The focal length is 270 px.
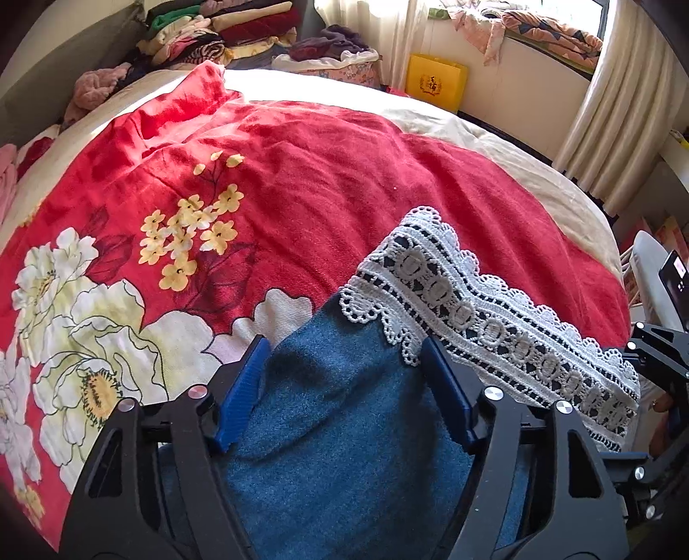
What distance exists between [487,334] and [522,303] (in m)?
0.031

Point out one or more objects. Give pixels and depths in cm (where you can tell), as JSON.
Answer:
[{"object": "red blanket", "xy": [345, 181], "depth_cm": 16.4}, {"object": "blue pants", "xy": [327, 431], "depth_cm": 8.6}, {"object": "white lace cuff", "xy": [482, 310]}]

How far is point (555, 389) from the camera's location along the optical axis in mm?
91

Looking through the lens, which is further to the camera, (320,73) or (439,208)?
(320,73)

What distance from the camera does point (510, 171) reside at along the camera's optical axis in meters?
0.229

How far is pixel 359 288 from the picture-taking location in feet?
0.368

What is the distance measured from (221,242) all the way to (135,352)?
0.294 feet

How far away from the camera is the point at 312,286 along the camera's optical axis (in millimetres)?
129

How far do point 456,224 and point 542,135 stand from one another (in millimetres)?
1424

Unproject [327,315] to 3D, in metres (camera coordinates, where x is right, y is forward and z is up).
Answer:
(-0.006, 0.108, -0.016)

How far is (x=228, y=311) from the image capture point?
128 mm

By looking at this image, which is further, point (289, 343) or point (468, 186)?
point (468, 186)

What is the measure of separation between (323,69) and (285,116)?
1118mm

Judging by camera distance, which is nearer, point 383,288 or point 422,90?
point 383,288

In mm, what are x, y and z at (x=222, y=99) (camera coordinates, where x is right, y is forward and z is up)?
(-169, 282, 244)

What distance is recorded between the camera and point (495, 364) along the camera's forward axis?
10.2 cm

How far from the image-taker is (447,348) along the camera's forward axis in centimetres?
10.8

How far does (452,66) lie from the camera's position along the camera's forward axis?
3.089 feet
